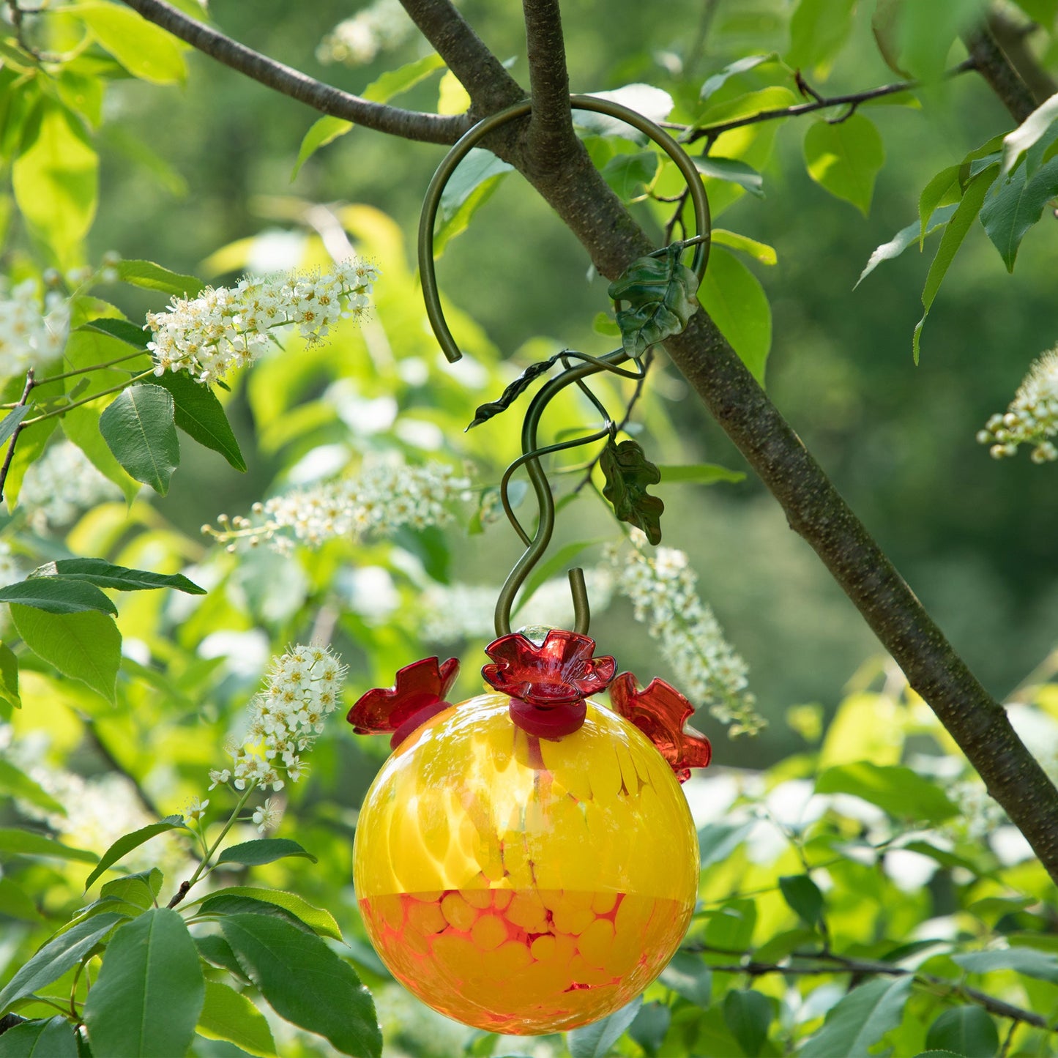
Question: What is the distance between the camera and the curved metal hook at pixel (566, 375)?
Answer: 0.603 m or so.

Question: the camera and the orange speckled glass more than 1 m apart? Reply YES or NO.
Answer: NO

Question: Tell me the distance from the viewpoint to the green leaf at pixel (953, 244).
Answer: Depth: 0.606 m.

Question: 0.6 m: is the surface at (422, 509) farther than that from the camera? Reply YES or NO.
Answer: YES

Question: is the red glass flower at pixel (547, 679) closer than 0.82 m to the camera
Reply YES or NO.
Answer: YES

Question: What depth would a depth sensor at the camera report for the surface at (621, 814)?
Answer: 0.565 m or so.

Question: Tell me how far it is between the red glass flower at pixel (547, 679) and the curved metal hook at pixel (566, 375).
Answer: The distance is about 0.114 m.

Question: For this image, determine the depth of the metal leaf decoration at pixel (654, 299).
Answer: Around 0.610 m.

